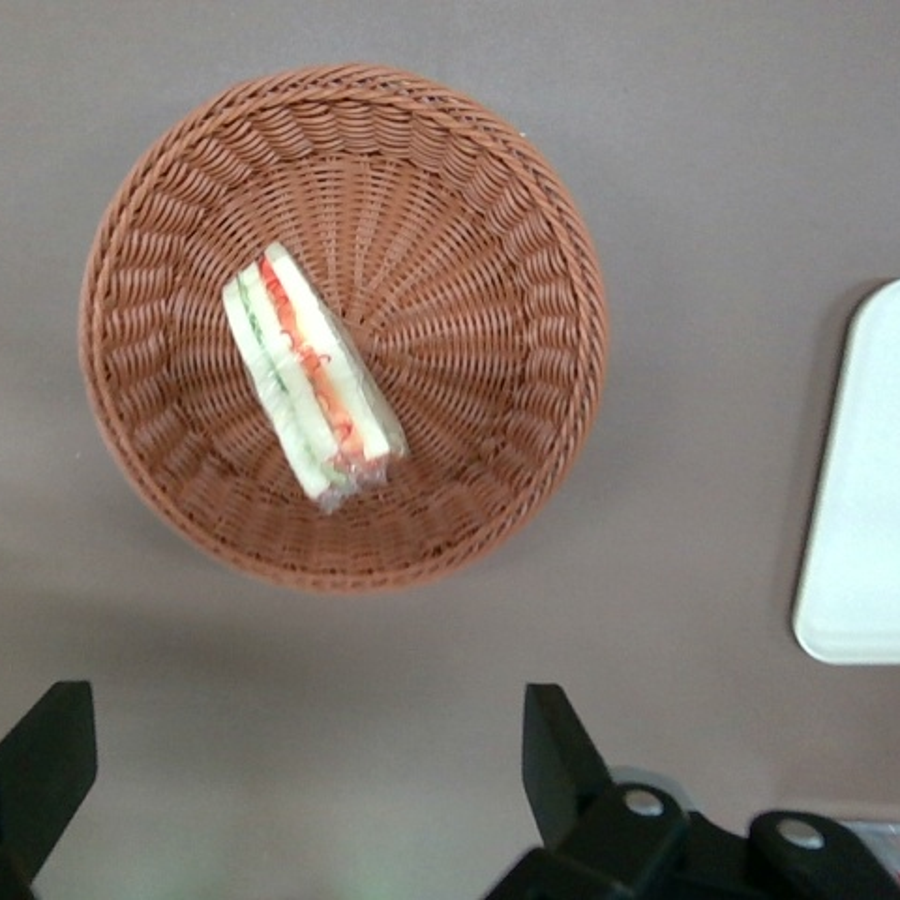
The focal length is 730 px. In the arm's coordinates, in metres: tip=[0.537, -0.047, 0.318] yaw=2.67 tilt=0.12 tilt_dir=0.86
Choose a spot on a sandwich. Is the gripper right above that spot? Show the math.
Sandwich: pixel (312, 375)
Spot straight below the gripper: (351, 459)
Gap right in the picture ≈ -0.020 m
Gap up in the picture ≈ 0.036 m
Picture right, in the arm's axes = (cos(yaw), sin(yaw)) = (cos(2.67), sin(2.67)) = (-0.891, 0.454)
Picture up, in the arm's axes = (-sin(yaw), cos(yaw)) = (-0.454, -0.891)
Move = gap right * picture right + gap up * picture up = -0.020 * (-0.891, 0.454) + 0.036 * (-0.454, -0.891) = (0.001, -0.041) m
Target = tip + move = (0.537, -0.047) + (0.001, -0.041) = (0.538, -0.088) m
Distance to move = sqrt(0.001^2 + (-0.041)^2) = 0.041 m
Lined up (within 0.02 m)? 0.041 >= 0.02, so no
